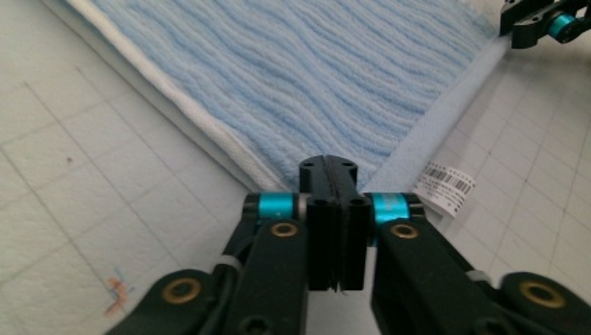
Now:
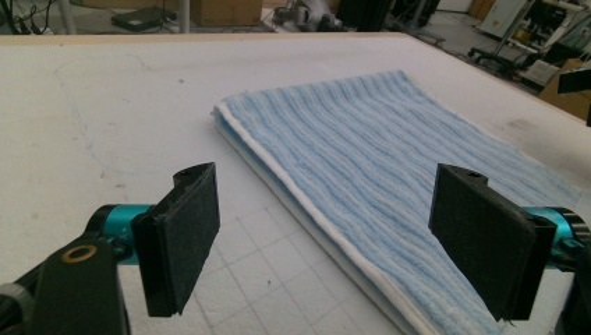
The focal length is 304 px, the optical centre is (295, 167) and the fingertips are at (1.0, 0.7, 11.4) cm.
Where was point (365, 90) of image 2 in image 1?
out of view
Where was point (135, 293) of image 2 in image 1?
out of view
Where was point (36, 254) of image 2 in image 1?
out of view
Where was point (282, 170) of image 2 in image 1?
[96, 12]
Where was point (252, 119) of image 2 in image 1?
out of view
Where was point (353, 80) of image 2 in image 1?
out of view
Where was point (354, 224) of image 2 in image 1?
[202, 74]
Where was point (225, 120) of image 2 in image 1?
out of view
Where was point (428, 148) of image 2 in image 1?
out of view
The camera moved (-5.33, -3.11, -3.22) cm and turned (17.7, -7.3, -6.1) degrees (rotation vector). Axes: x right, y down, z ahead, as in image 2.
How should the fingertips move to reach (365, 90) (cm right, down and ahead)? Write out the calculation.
In image 1: out of view, so can't triangulate
Estimated depth ≈ 35.0 cm
Right of the camera = (x - centre x) * depth / focal length = (365 - 295) * 35.0 / 304 = 8.1 cm
Down from the camera = (y - centre y) * depth / focal length = (90 - 167) * 35.0 / 304 = -8.9 cm
From the fingertips = (right, down, depth) - fingertips = (8.1, -8.9, 35.0) - (1.0, 0.7, 11.4) = (7.1, -9.6, 23.6) cm
Between the fingers? no
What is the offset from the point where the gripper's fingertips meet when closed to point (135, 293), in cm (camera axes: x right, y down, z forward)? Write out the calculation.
In image 1: out of view, so can't triangulate
Estimated depth ≈ 13.7 cm
Right of the camera = (x - centre x) * depth / focal length = (135 - 295) * 13.7 / 304 = -7.2 cm
Down from the camera = (y - centre y) * depth / focal length = (293 - 167) * 13.7 / 304 = 5.7 cm
From the fingertips = (right, down, depth) - fingertips = (-7.2, 5.7, 13.7) - (1.0, 0.7, 11.4) = (-8.2, 5.0, 2.3) cm
Between the fingers? no
